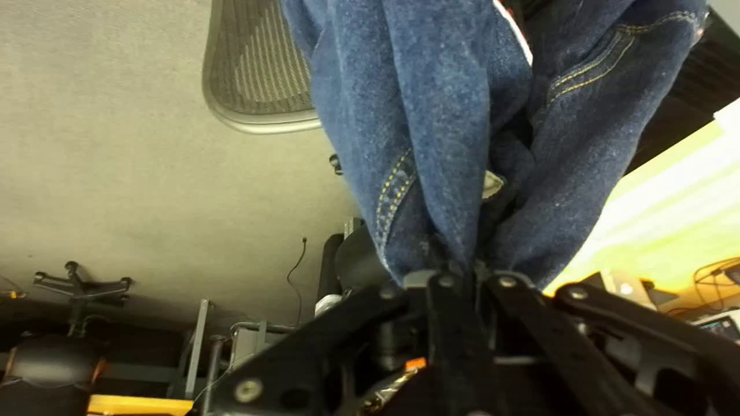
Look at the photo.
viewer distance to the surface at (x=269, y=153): 2.0 m.
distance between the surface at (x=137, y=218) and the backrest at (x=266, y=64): 2.3 m.
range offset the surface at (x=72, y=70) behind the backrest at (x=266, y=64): 1.1 m.
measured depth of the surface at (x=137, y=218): 2.5 m.
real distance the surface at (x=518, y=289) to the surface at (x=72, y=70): 2.0 m.
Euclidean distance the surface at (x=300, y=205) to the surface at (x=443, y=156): 2.3 m.
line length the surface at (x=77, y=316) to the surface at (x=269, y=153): 2.5 m.
